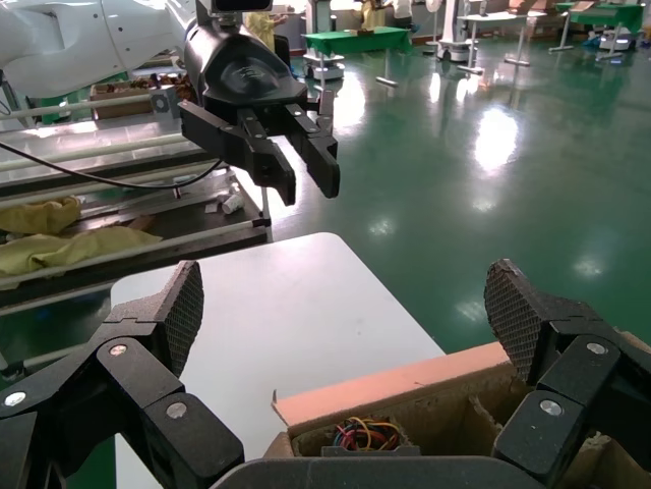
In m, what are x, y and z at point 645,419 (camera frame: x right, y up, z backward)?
(0.067, -0.037, -0.094)

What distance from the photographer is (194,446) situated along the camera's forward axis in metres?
0.073

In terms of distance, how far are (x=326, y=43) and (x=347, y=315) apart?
4558 mm

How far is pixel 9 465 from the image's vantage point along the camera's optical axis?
0.069 m

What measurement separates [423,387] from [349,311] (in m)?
0.312

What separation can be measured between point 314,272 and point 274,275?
7.7 centimetres

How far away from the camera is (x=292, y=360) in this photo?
2.134 feet

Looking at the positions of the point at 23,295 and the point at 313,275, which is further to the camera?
the point at 23,295

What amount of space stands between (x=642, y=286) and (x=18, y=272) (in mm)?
2647

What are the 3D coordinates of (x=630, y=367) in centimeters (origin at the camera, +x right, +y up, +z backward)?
(6.7, -2.7, -9.8)

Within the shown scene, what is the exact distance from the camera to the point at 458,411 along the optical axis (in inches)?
18.22

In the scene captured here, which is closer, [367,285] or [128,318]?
[128,318]

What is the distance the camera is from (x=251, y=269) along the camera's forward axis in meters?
0.854

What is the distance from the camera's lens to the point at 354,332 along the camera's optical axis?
0.698 metres

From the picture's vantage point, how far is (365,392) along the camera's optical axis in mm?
434

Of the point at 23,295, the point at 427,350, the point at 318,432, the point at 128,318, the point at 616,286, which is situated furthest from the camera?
the point at 616,286

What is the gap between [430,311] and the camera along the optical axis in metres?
2.062

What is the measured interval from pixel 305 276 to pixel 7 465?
2.492 feet

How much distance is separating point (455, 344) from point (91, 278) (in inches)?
56.35

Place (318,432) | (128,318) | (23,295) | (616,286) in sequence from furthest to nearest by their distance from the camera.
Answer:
1. (616,286)
2. (23,295)
3. (318,432)
4. (128,318)

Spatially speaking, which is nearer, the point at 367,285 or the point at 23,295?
the point at 367,285

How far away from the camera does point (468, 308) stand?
2077 mm

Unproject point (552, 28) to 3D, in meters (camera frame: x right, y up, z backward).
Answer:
(3.093, 2.945, -6.108)
